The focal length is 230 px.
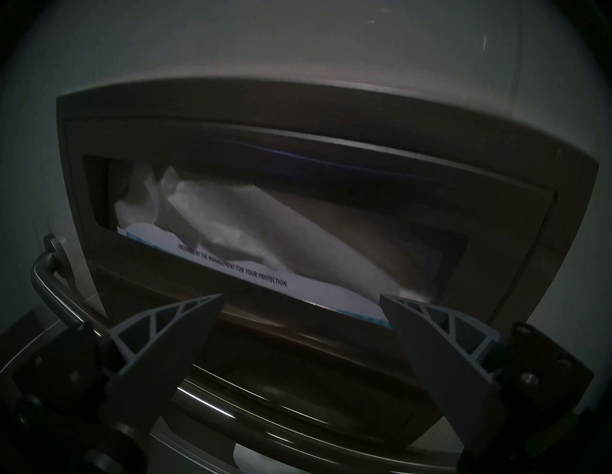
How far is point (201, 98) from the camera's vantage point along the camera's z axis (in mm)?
128

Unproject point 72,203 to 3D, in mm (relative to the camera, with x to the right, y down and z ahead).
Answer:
(-265, -37, 223)

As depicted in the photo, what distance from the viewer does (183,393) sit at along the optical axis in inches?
7.11

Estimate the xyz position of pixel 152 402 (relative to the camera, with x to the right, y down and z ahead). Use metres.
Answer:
(-0.047, 0.052, 0.061)

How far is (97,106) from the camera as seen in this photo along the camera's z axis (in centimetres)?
15.6

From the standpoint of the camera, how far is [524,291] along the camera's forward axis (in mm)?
110

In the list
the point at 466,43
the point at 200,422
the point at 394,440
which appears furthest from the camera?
the point at 394,440

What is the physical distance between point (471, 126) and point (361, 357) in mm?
175

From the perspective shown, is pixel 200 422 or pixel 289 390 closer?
pixel 200 422

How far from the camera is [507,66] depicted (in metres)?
0.081

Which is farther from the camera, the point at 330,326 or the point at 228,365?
the point at 228,365

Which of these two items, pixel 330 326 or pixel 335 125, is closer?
pixel 335 125

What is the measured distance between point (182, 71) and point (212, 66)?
0.94 inches

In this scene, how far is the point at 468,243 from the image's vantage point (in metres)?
0.112

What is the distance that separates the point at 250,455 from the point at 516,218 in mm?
338

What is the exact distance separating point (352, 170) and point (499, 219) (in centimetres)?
7.8

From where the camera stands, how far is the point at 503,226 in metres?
0.103

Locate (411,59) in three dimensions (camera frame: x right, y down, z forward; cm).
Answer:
(5.1, -8.2, 9.5)

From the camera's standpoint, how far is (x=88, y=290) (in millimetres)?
315

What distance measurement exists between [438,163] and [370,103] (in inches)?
1.66

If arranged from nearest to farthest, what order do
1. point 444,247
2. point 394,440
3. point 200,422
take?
point 444,247, point 200,422, point 394,440

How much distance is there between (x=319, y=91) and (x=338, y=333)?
167 millimetres

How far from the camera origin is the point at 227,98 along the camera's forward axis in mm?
123
